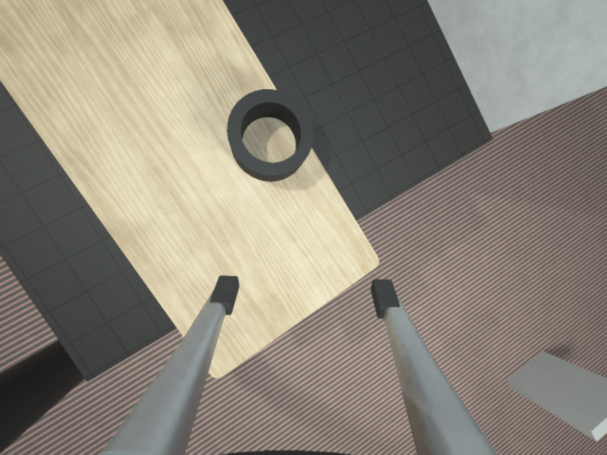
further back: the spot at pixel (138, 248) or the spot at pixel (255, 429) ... the spot at pixel (255, 429)
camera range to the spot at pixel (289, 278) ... 39 cm
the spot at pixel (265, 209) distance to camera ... 39 cm
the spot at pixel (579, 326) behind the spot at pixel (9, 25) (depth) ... 107 cm
